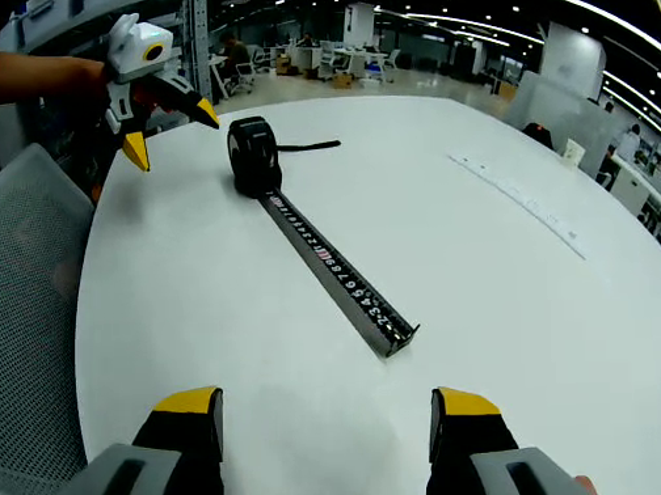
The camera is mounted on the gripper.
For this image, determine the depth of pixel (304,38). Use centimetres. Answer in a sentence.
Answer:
The z-distance from the camera to pixel (304,38) is 442.0 cm.
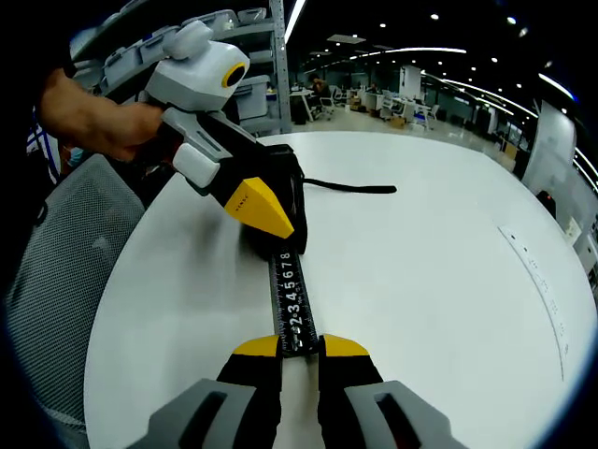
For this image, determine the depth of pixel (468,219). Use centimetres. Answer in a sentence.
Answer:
The z-distance from the camera to pixel (468,219) is 21.7 cm.
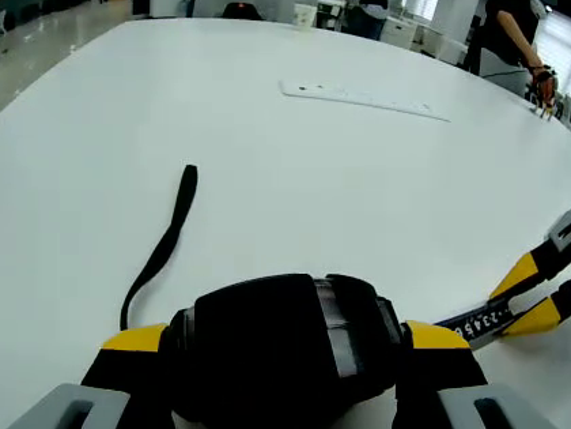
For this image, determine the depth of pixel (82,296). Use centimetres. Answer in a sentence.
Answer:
The z-distance from the camera to pixel (82,296) is 14.7 cm.
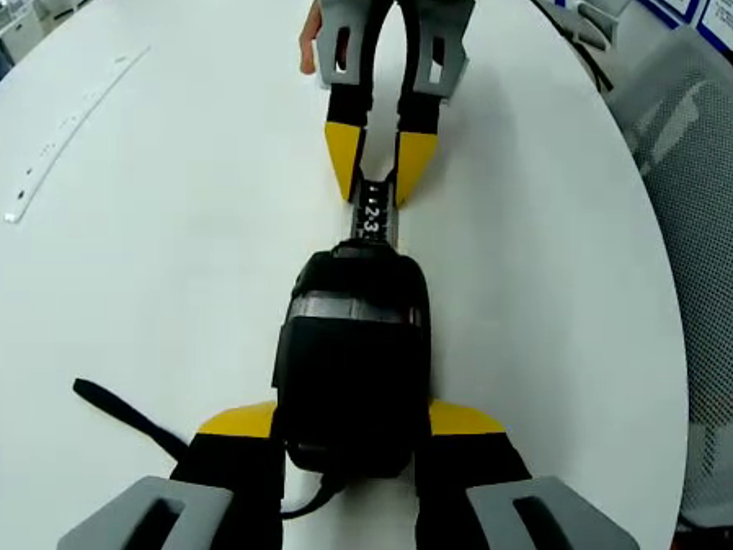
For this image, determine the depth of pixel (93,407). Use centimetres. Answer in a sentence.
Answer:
The z-distance from the camera to pixel (93,407) is 15.3 cm.
